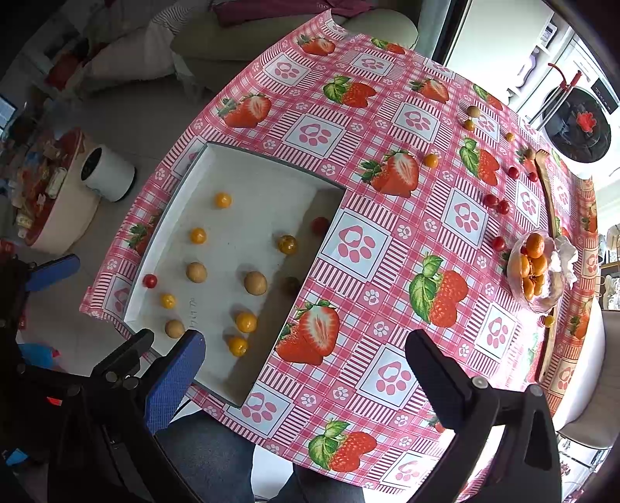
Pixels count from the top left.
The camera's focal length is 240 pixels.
The segment joining the surface at (363,192) and the surface at (478,258) has a length of 0.191 metres.
The surface at (294,66) appears at a camera distance of 0.341 metres.
Out of the surface at (167,399) and the surface at (289,390), the one further from the camera is the surface at (289,390).
